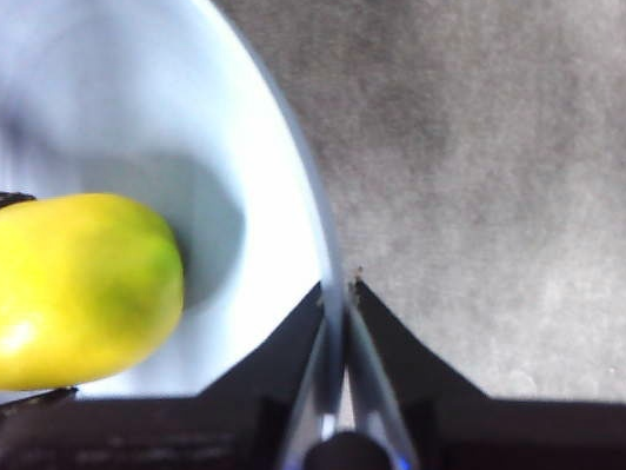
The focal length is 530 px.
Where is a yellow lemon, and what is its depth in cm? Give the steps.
Position in the image: (60, 288)
Endpoints: (68, 196), (68, 388)
Apparent span = 388 − 196 = 192 px
Real span ≈ 5.8 cm
Depth = focal length × real span ÷ apparent span = 530 × 5.8 ÷ 192 = 16.0 cm
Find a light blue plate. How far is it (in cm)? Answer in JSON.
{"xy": [95, 52], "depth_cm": 17.4}
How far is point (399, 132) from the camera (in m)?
0.207
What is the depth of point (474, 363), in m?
0.196
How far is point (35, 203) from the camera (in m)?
0.168
